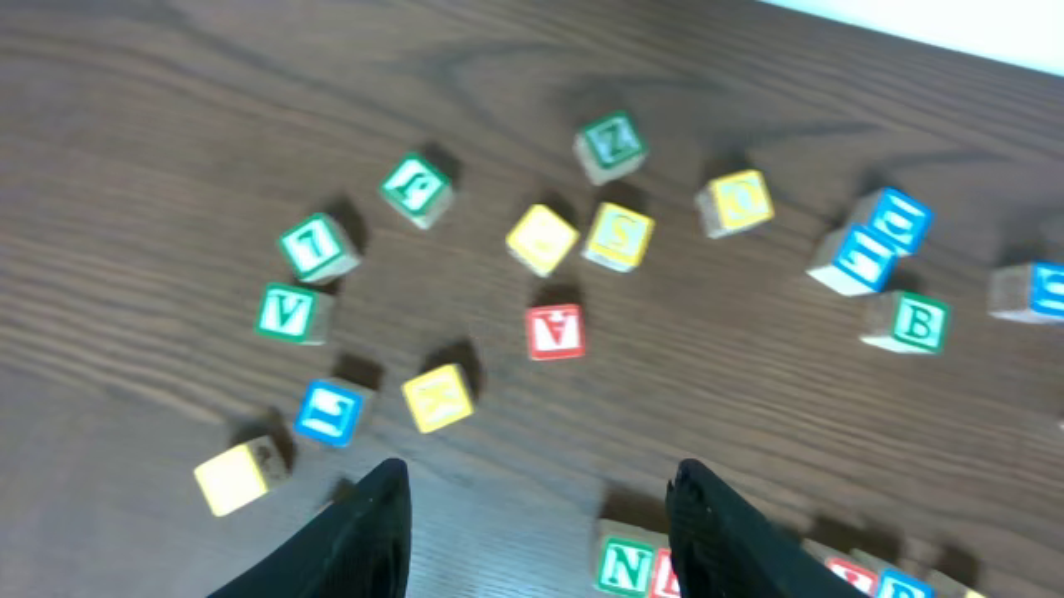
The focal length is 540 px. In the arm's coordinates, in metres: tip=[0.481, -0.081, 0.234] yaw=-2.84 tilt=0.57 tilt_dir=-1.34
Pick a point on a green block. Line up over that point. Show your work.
Green block: at (416, 188)
Where the gripper would land: (515, 398)
Error right in the picture ≈ -0.061 m
Error up in the picture ≈ 0.121 m
Picture right, in the arm's axes = (cos(yaw), sin(yaw)) = (cos(-2.84), sin(-2.84)) = (-0.955, -0.297)
Picture up, in the arm's axes = (-sin(yaw), cos(yaw)) = (0.297, -0.955)
Move = error right · picture right + error up · picture up = -0.061 · (-0.955, -0.297) + 0.121 · (0.297, -0.955) = (0.094, -0.097) m
Goal = tip + move = (0.481, -0.081) + (0.094, -0.097) = (0.575, -0.178) m
Length of the move = √(0.094² + (-0.097)²) = 0.135 m
Lined up already (within 0.02 m)? 0.135 ≥ 0.02, so no
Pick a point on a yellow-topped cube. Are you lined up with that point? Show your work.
Yellow-topped cube: at (438, 391)
Where the gripper would land: (515, 398)
Error right in the picture ≈ -0.044 m
Error up in the picture ≈ 0.005 m
Picture right, in the arm's axes = (cos(yaw), sin(yaw)) = (cos(-2.84), sin(-2.84)) = (-0.955, -0.297)
Picture up, in the arm's axes = (-sin(yaw), cos(yaw)) = (0.297, -0.955)
Move = error right · picture right + error up · picture up = -0.044 · (-0.955, -0.297) + 0.005 · (0.297, -0.955) = (0.044, 0.008) m
Goal = tip + move = (0.481, -0.081) + (0.044, 0.008) = (0.525, -0.073) m
Length of the move = √(0.044² + 0.008²) = 0.045 m
Lined up (within 0.02 m)? 0.045 ≥ 0.02, so no
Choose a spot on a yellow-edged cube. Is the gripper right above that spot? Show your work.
Yellow-edged cube: at (619, 240)
Where the gripper would land: (515, 398)
Error right in the picture ≈ 0.057 m
Error up in the picture ≈ 0.093 m
Picture right, in the arm's axes = (cos(yaw), sin(yaw)) = (cos(-2.84), sin(-2.84)) = (-0.955, -0.297)
Picture up, in the arm's axes = (-sin(yaw), cos(yaw)) = (0.297, -0.955)
Move = error right · picture right + error up · picture up = 0.057 · (-0.955, -0.297) + 0.093 · (0.297, -0.955) = (-0.027, -0.106) m
Goal = tip + move = (0.481, -0.081) + (-0.027, -0.106) = (0.454, -0.187) m
Length of the move = √((-0.027)² + (-0.106)²) = 0.109 m
Lined up (within 0.02 m)? 0.109 ≥ 0.02, so no
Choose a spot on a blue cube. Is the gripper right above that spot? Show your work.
Blue cube: at (334, 409)
Where the gripper would land: (515, 398)
Error right in the picture ≈ -0.101 m
Error up in the picture ≈ -0.005 m
Picture right, in the arm's axes = (cos(yaw), sin(yaw)) = (cos(-2.84), sin(-2.84)) = (-0.955, -0.297)
Picture up, in the arm's axes = (-sin(yaw), cos(yaw)) = (0.297, -0.955)
Move = error right · picture right + error up · picture up = -0.101 · (-0.955, -0.297) + (-0.005) · (0.297, -0.955) = (0.095, 0.035) m
Goal = tip + move = (0.481, -0.081) + (0.095, 0.035) = (0.576, -0.046) m
Length of the move = √(0.095² + 0.035²) = 0.101 m
Lined up (within 0.02 m)? 0.101 ≥ 0.02, so no
